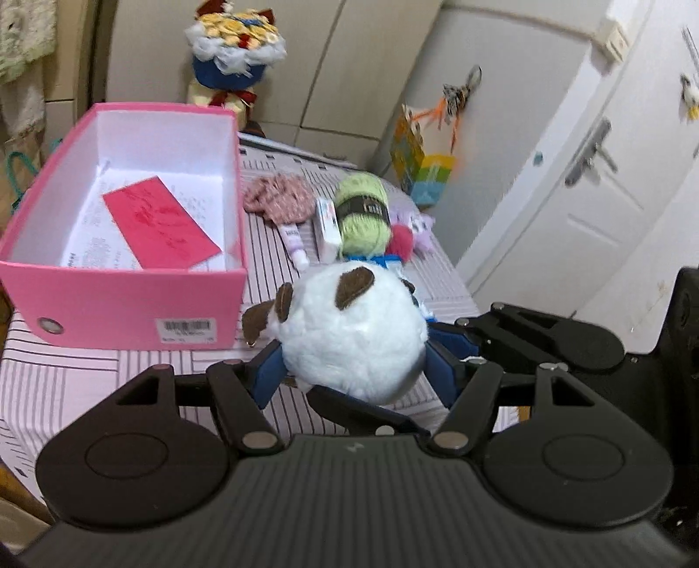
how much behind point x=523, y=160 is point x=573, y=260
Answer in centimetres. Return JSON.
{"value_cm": 32.5}
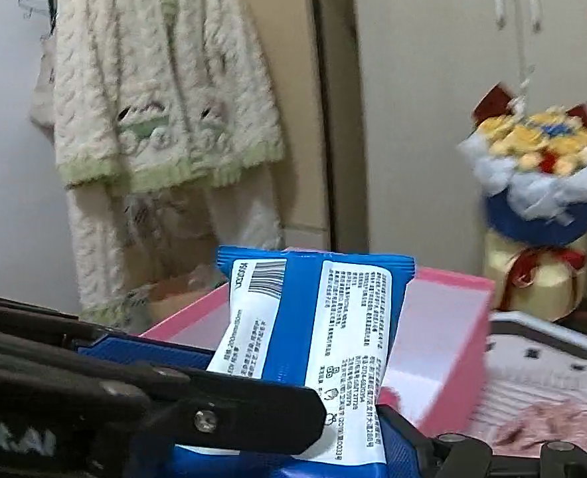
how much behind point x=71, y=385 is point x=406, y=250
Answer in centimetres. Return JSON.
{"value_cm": 105.6}
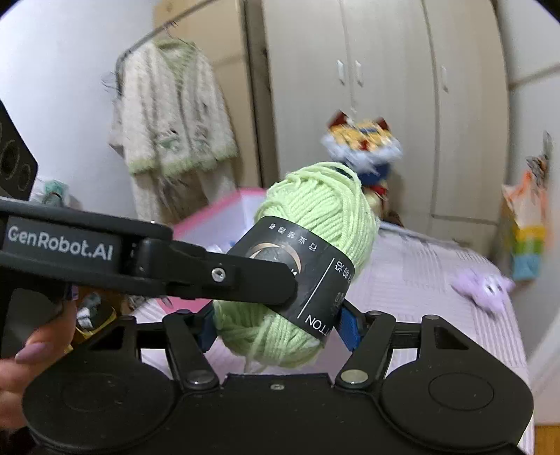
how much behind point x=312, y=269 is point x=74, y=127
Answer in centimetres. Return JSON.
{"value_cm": 92.9}
